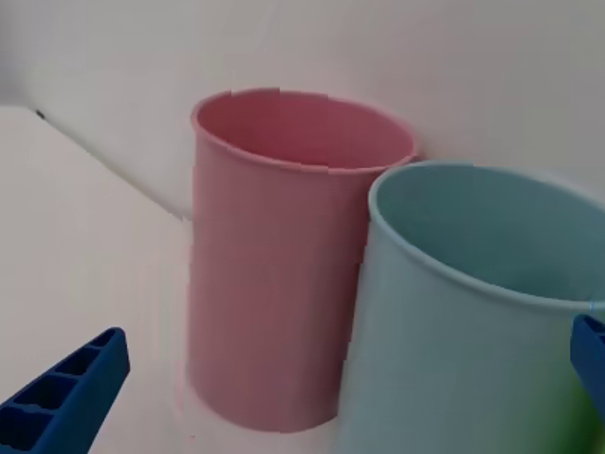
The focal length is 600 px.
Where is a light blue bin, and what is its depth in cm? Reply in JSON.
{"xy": [481, 379], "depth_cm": 28.9}
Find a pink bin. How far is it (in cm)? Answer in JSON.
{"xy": [285, 258], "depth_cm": 38.8}
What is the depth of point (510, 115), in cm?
41.1
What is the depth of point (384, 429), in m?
0.332
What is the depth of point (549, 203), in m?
0.393
